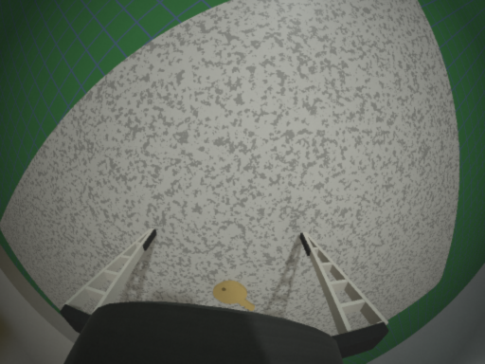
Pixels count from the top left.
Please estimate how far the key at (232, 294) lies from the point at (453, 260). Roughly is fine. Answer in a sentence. A string stretched from the key at (232, 294) to the point at (453, 260) would measure 32 cm.
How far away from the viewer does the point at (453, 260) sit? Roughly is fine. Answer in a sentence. From the viewpoint of this photo, the point at (453, 260) is 16 cm away.
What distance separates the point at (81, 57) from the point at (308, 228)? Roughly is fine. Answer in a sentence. The Euclidean distance from the point at (81, 57) to the point at (308, 228) measures 20 cm.
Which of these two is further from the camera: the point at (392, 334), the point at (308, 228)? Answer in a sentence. From the camera's viewpoint, the farther of the point at (392, 334) and the point at (308, 228) is the point at (392, 334).
